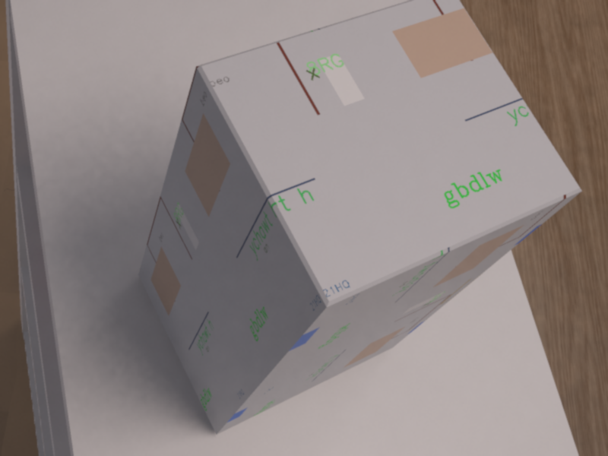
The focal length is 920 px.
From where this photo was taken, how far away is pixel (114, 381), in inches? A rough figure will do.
About 12 inches
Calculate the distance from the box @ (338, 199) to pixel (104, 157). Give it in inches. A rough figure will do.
About 6 inches
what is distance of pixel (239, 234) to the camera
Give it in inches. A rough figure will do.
About 9 inches
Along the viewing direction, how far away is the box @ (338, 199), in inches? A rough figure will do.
About 8 inches
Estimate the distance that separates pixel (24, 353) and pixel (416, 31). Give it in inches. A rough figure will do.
About 24 inches
